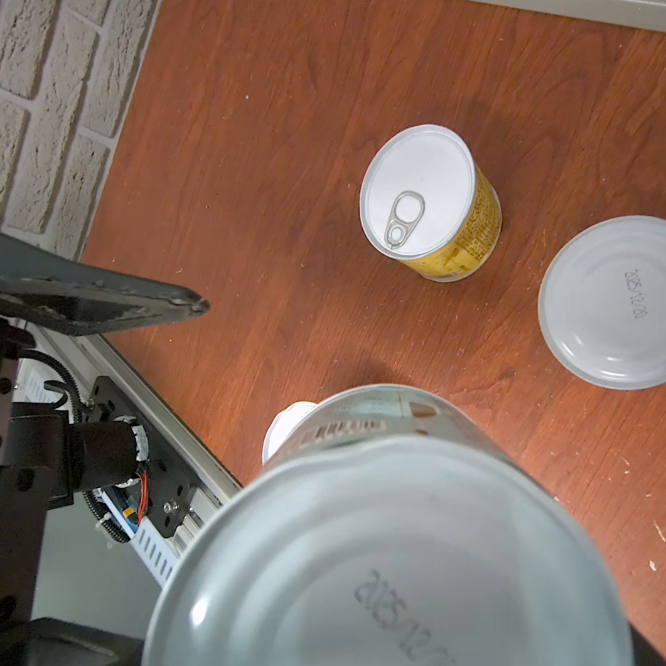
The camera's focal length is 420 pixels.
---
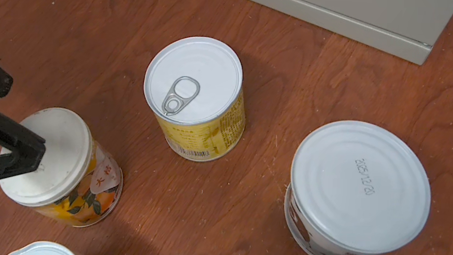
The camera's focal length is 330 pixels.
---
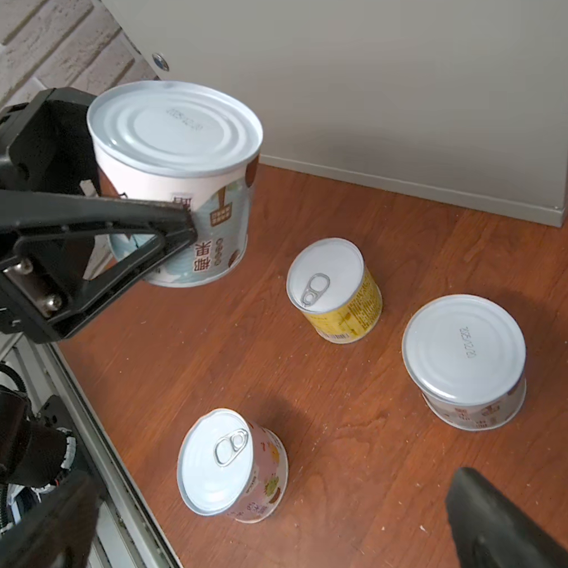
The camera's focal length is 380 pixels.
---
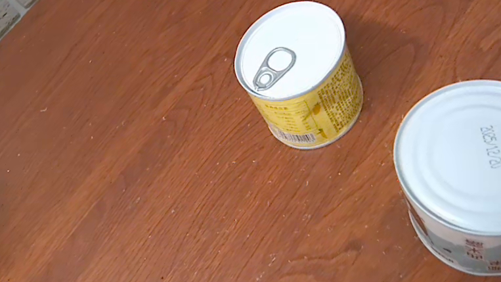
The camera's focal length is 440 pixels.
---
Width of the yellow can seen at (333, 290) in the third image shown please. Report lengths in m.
0.067
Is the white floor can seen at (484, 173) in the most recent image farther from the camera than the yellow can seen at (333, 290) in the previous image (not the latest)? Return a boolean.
False
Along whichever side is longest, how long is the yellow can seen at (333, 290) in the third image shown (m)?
0.097
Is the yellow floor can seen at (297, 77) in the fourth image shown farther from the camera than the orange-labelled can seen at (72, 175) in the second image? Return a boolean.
True
